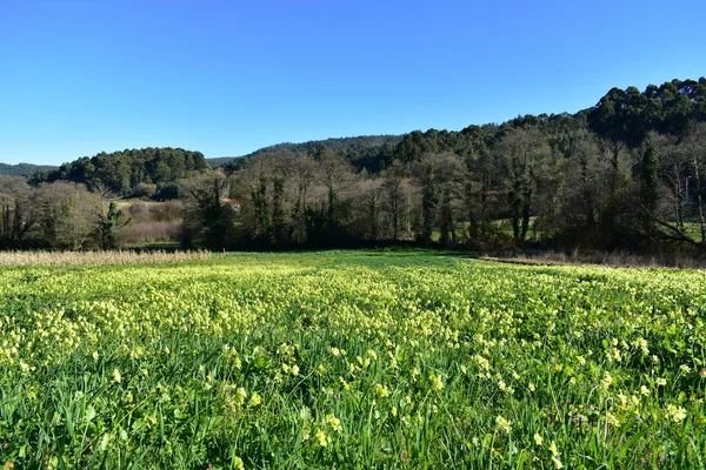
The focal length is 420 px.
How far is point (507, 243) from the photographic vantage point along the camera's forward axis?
5328cm

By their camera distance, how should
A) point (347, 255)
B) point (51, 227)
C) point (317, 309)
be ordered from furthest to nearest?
point (51, 227) → point (347, 255) → point (317, 309)

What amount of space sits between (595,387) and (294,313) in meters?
5.48

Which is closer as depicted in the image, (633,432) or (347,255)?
(633,432)

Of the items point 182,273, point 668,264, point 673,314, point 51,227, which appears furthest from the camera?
point 51,227

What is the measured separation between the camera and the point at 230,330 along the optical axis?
5570 mm

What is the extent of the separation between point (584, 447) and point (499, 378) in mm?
1130

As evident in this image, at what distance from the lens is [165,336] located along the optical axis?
546cm

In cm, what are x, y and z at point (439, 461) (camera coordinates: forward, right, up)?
(250, 52, -136)

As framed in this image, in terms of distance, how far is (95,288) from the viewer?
12.2 m

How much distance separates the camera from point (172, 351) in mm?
4324

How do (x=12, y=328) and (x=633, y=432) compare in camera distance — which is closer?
(x=633, y=432)

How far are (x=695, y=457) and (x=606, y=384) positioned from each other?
25.3 inches

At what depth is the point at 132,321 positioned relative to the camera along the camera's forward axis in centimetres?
607

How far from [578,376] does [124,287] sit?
12347 mm

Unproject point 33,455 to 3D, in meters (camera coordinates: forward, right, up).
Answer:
(2.21, -1.69, -1.17)

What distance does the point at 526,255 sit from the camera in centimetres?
4400

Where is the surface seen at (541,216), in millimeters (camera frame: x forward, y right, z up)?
(54969, 24842, 2399)

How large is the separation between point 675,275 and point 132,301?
17.7 metres

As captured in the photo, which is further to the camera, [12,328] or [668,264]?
[668,264]

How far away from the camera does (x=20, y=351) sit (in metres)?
4.67

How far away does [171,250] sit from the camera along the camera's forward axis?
65.2m

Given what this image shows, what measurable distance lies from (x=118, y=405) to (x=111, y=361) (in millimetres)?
1294
